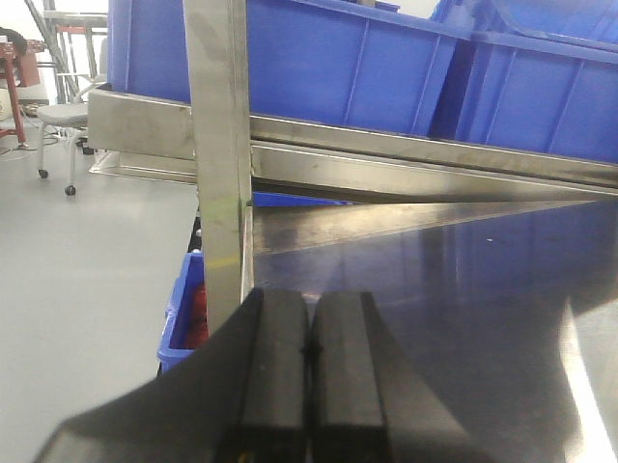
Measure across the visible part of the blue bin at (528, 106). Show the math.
True span: about 14.9 cm
Opposite edges: (524, 148), (536, 40)
Span in pixels = sqrt((536 - 524)^2 + (148 - 40)^2) = 109 px
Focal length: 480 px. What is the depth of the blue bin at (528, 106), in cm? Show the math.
Depth = focal length * true span / span in pixels = 480 * 14.9 / 109 = 65.6 cm
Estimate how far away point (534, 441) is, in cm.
26.8
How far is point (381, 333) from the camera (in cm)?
9.6
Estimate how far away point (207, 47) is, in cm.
51.6
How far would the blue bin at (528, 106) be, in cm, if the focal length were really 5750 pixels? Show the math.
Depth = focal length * true span / span in pixels = 5750 * 14.9 / 109 = 786.0 cm
